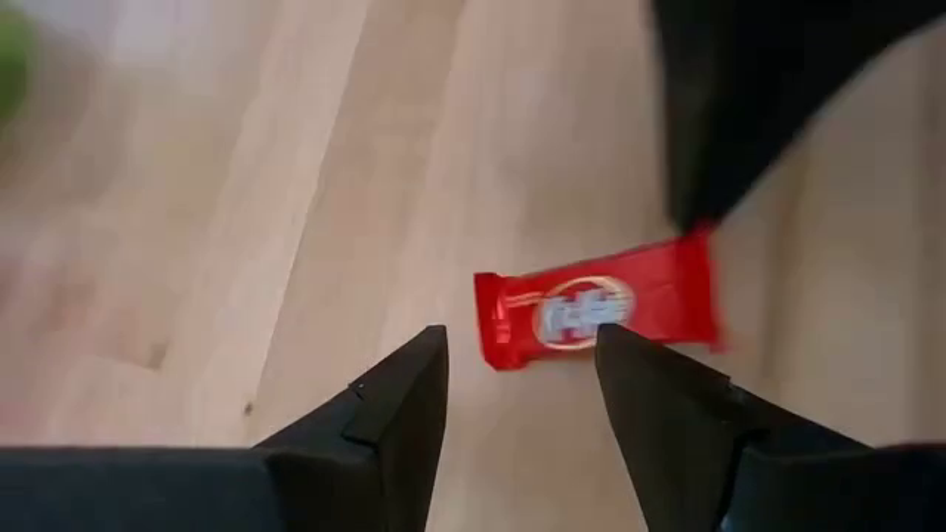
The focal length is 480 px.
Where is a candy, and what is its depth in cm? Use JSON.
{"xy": [642, 288], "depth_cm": 15.1}
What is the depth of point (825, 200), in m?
0.18
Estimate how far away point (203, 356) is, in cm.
19.9
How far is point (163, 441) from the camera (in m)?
0.19
